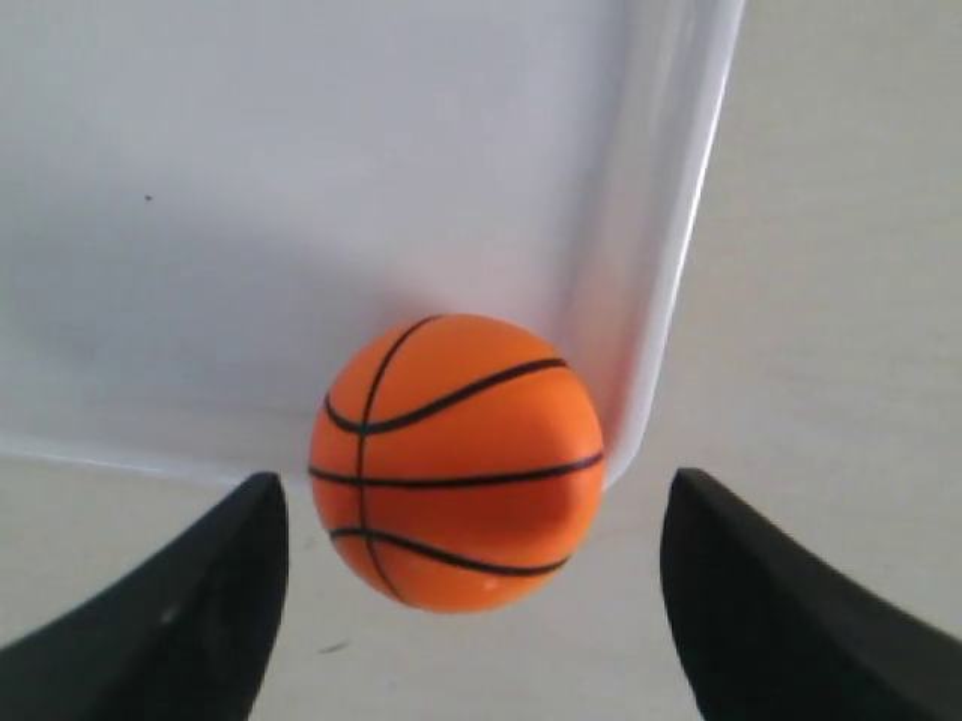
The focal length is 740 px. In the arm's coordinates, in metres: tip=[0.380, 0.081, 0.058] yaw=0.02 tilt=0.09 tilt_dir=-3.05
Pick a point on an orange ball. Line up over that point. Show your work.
Orange ball: pixel (459, 461)
Spot straight below the gripper: (479, 501)
Offset right in the image ≈ -0.004 m
Offset up in the image ≈ 0.006 m
Image right, in the arm's axes = (cos(yaw), sin(yaw)) = (cos(0.02), sin(0.02)) = (1.000, 0.020)
Image up, in the arm's axes = (-sin(yaw), cos(yaw)) = (-0.020, 1.000)
Move = offset right × image right + offset up × image up = -0.004 × (1.000, 0.020) + 0.006 × (-0.020, 1.000) = (-0.004, 0.006) m
Goal = tip + move = (0.380, 0.081) + (-0.004, 0.006) = (0.376, 0.087) m
Length of the move = √((-0.004)² + 0.006²) = 0.007 m
Lined up before the move (within 0.02 m)? 0.007 < 0.02, so yes
